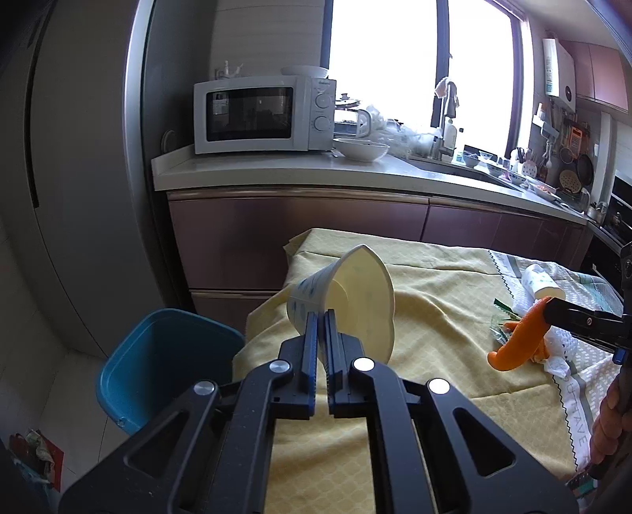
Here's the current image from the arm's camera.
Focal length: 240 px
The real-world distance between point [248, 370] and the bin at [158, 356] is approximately 22.3 centimeters.
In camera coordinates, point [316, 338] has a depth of 9.7 centimeters.
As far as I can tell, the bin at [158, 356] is 30.5 centimeters from the camera.
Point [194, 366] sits 33.4 centimeters from the camera.
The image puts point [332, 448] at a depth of 14.1 centimeters.
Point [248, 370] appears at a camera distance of 20.3 centimeters.
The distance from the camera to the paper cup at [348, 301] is 16.5 centimeters.
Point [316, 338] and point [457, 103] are 110.9 centimeters apart.
